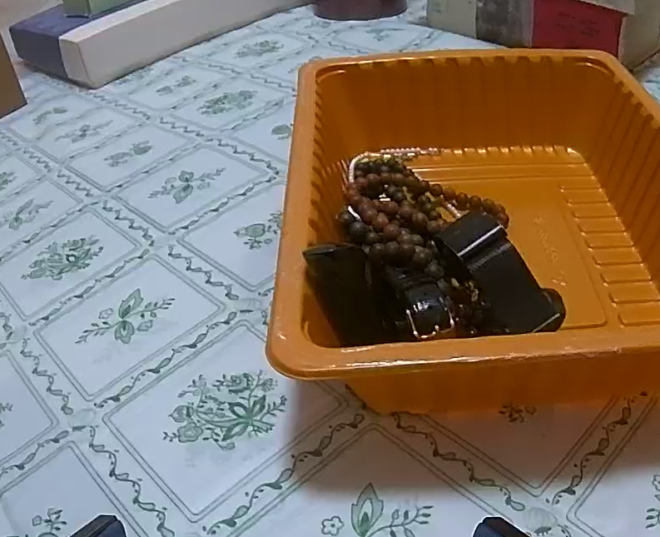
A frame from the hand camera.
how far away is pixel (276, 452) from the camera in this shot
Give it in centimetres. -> 23.5 cm
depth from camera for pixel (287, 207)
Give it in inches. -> 10.4 in
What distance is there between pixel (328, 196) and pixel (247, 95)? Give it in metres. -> 0.247 m
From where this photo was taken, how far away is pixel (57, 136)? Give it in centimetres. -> 50.8 cm
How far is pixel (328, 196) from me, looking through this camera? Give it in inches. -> 11.9 in
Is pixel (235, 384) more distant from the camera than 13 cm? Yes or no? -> Yes
